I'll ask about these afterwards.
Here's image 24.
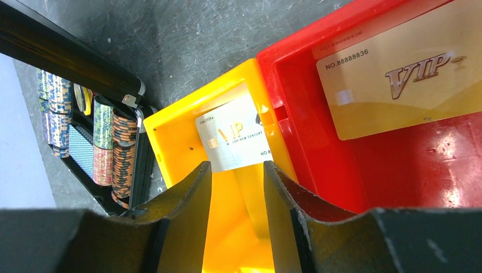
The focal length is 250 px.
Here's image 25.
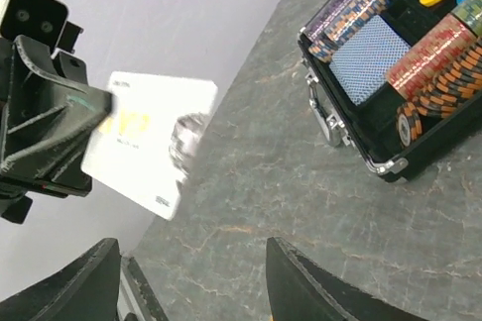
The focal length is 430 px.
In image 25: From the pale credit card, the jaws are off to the right as seen in the photo.
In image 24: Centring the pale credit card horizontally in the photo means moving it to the left.
